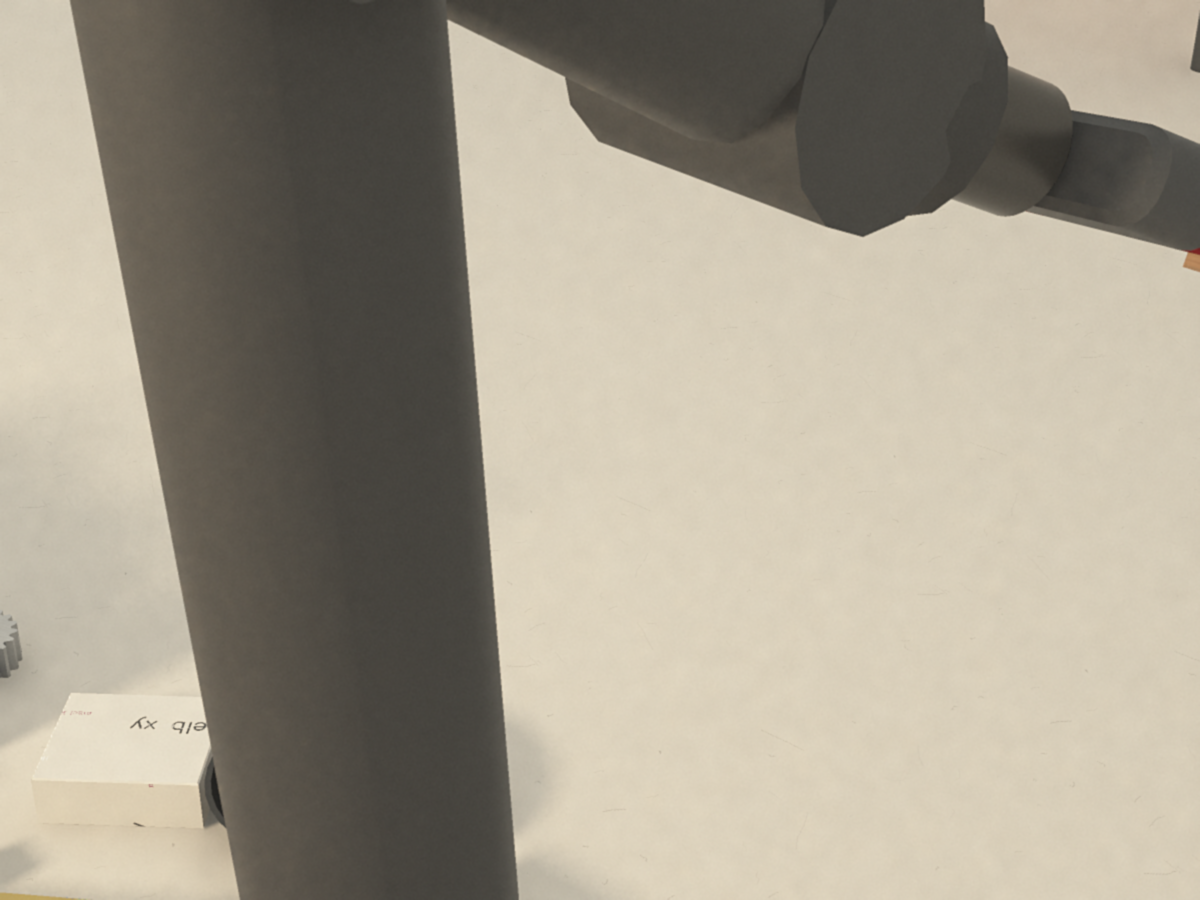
1. Say how far pixel column 100, row 550 is from the box seen at column 125, row 763. (in inches) Digits only.
9.7
2. Depth reading at pixel column 623, row 361? (in inches) Digits only.
54.0
3. Measure the straight-line distance from pixel column 299, row 561 to pixel column 117, row 115. (in inches) Digits only.
3.9
4. Depth-wise, how much farther is the box seen at column 125, row 763 than pixel column 299, row 561? (in inches) Digits only.
20.8
